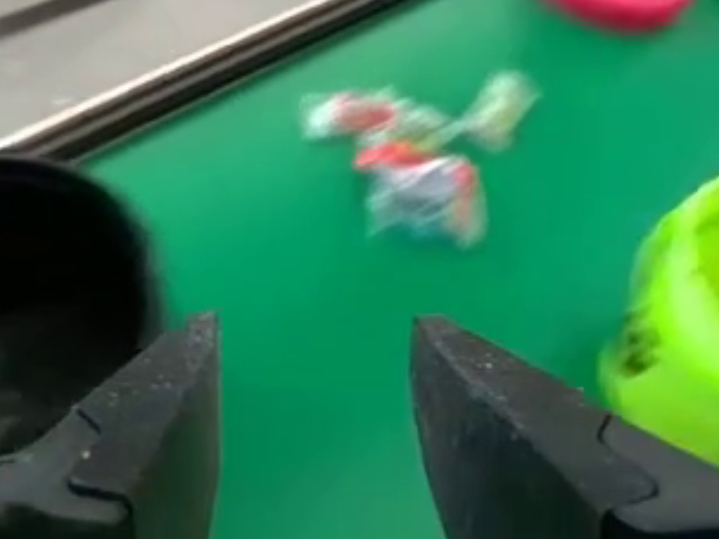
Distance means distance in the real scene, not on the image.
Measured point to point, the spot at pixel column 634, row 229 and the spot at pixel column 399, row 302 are 0.182m apart.
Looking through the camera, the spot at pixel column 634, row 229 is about 0.548m away.
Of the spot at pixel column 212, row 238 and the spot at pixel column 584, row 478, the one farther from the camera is the spot at pixel column 212, row 238.
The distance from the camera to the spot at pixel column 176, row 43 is 1.750m.
